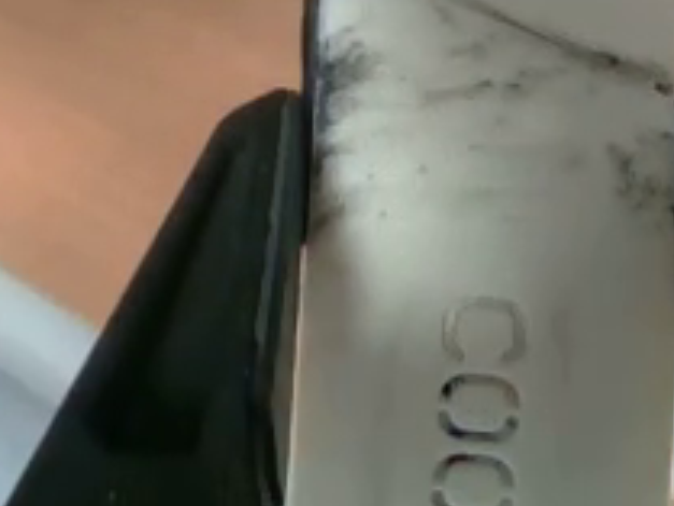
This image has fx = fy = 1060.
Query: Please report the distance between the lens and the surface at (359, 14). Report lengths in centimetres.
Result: 13.5 centimetres
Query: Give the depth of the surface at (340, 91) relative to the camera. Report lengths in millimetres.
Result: 133 millimetres
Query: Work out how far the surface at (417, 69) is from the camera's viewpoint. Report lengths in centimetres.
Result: 13.2 centimetres
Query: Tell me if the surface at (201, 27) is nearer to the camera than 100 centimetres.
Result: yes
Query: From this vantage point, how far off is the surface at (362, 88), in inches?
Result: 5.2 inches
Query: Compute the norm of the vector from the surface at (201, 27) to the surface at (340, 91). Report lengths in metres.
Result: 0.466 metres
